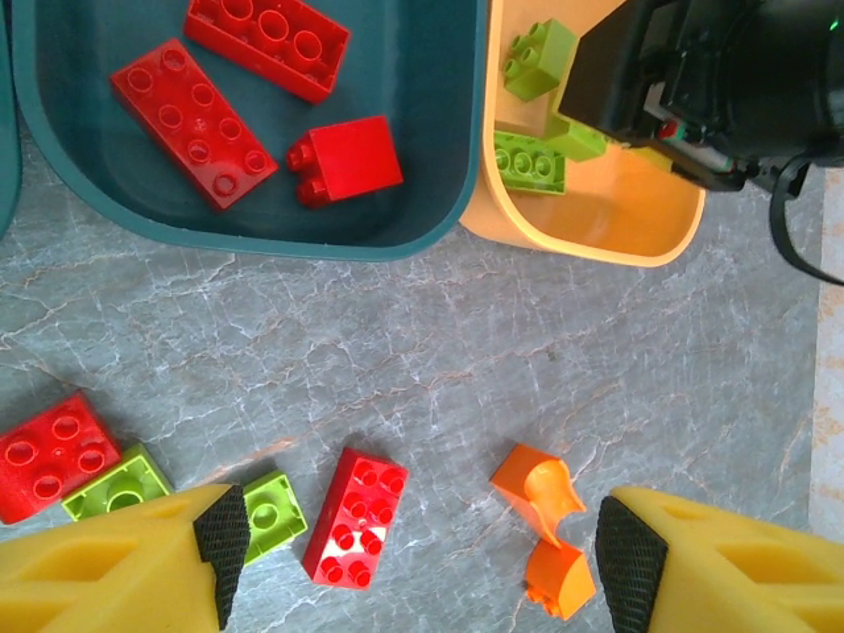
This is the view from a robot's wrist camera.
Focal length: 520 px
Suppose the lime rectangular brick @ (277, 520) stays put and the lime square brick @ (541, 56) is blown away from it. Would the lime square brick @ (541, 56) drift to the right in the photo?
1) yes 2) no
1

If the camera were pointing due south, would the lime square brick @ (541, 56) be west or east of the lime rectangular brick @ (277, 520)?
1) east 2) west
2

